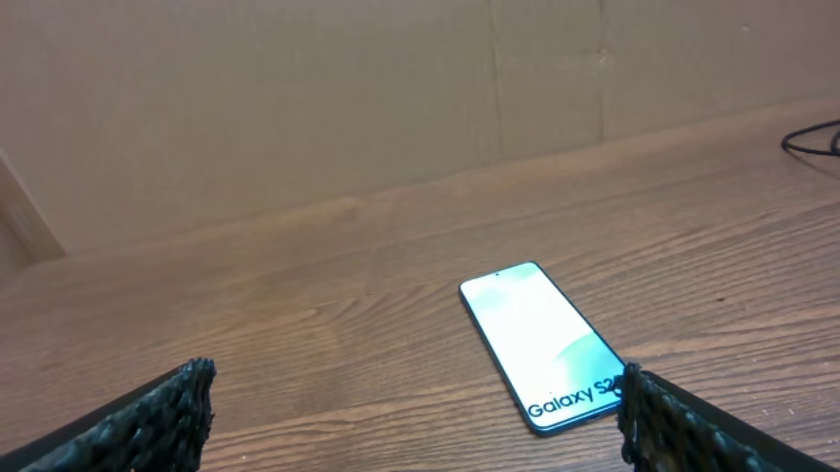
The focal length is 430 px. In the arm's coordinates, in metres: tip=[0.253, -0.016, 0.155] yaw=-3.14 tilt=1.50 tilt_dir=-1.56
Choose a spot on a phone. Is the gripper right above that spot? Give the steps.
Phone: pixel (541, 342)
Where the gripper would land: below the image
Error right in the image ≈ 0.060 m
Error up in the image ≈ 0.160 m
Image right, in the arm's axes = (cos(yaw), sin(yaw)) = (cos(-3.14), sin(-3.14)) = (-1.000, -0.002)
Image up, in the arm's axes = (-sin(yaw), cos(yaw)) = (0.002, -1.000)
Move = error right * image right + error up * image up = 0.060 * (-1.000, -0.002) + 0.160 * (0.002, -1.000) = (-0.060, -0.160) m
New position = tip + move = (0.253, -0.016) + (-0.060, -0.160) = (0.193, -0.176) m
Distance to move = sqrt((-0.060)^2 + (-0.160)^2) = 0.171 m
Lined up (within 0.02 m)? 0.171 >= 0.02, so no
